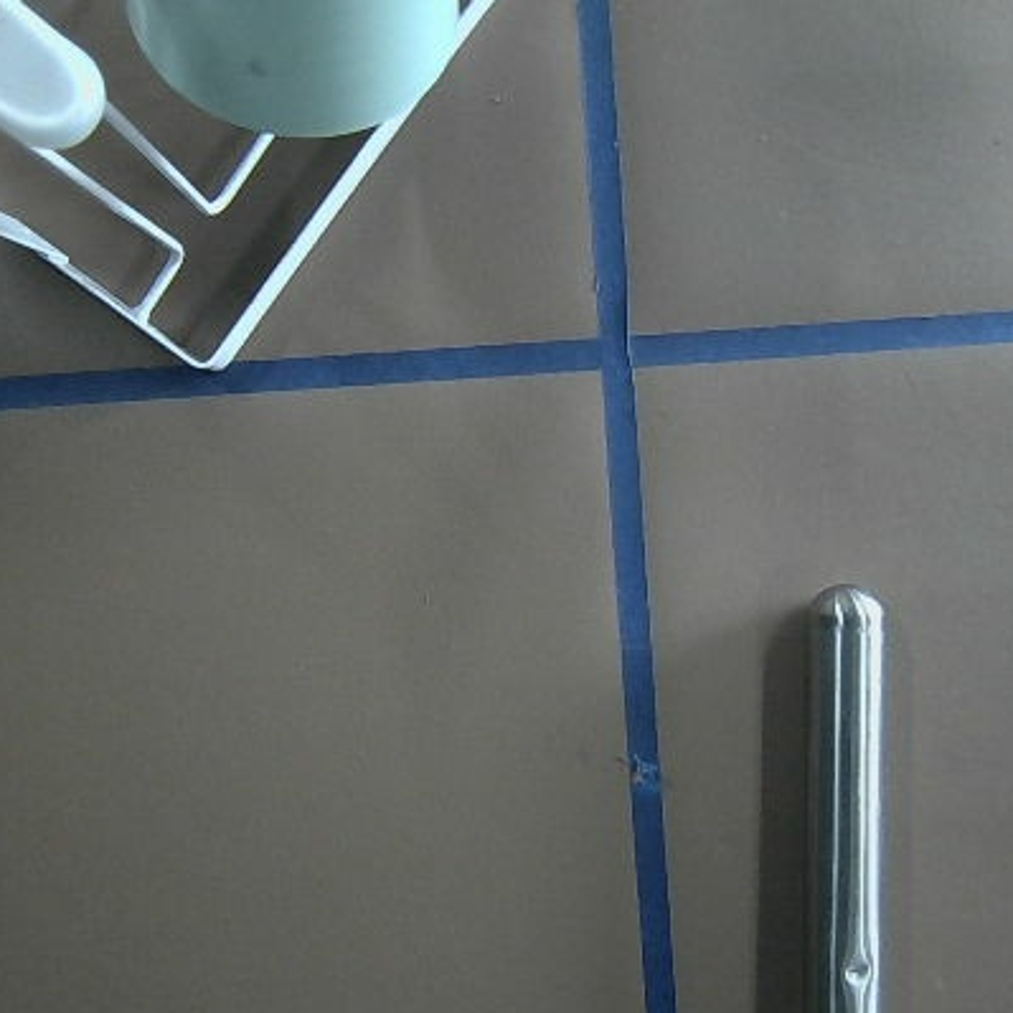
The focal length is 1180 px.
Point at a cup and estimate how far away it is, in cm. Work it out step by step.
Position in the image: (318, 39)
Edges: (135, 38), (455, 38)
Apparent size = 455 - 135 = 320 px
Actual size ≈ 7.0 cm
Distance = focal length · actual size / apparent size = 1180 · 7.0 / 320 = 25.8 cm
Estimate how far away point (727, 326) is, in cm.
36.6
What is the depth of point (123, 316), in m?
0.35
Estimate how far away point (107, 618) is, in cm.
36.2
